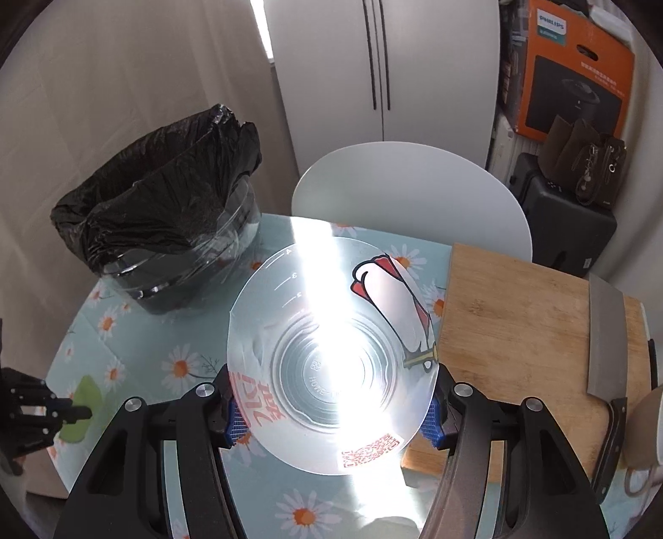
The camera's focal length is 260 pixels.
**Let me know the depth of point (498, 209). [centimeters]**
Its depth is about 29.9 cm.

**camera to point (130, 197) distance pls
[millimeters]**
That's 152 mm.

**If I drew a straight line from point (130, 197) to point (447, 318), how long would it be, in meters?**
I'd say 0.298 m.

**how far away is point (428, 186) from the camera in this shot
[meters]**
Its depth is about 0.360 m.

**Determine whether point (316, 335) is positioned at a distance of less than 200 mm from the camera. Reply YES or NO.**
YES

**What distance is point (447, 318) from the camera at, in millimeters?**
234 mm from the camera.

